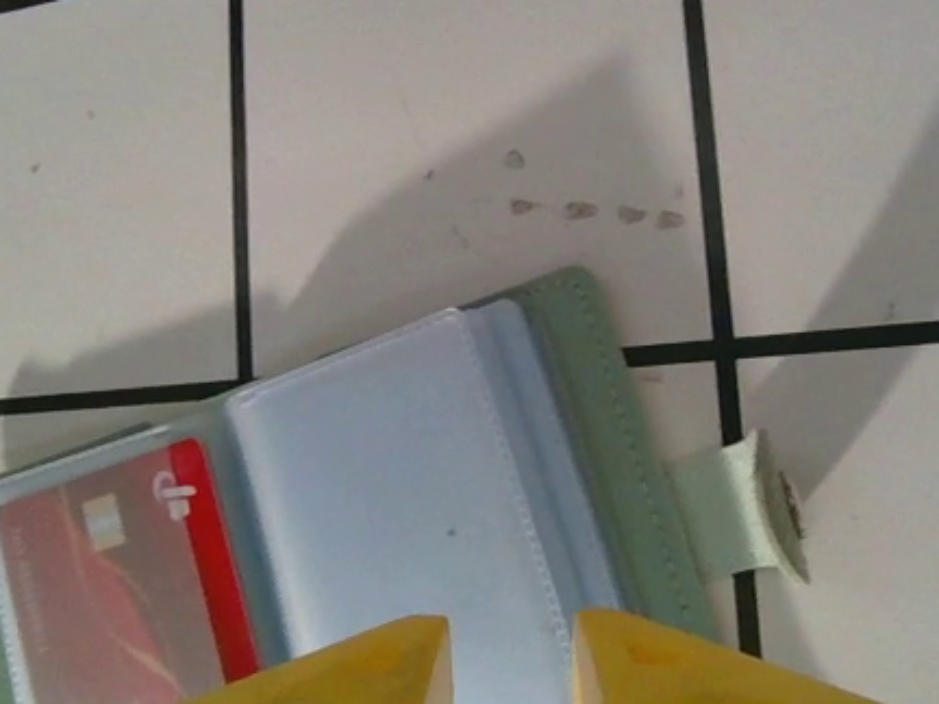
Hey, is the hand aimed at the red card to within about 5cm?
No.
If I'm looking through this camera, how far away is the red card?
About 17.9cm from the camera.
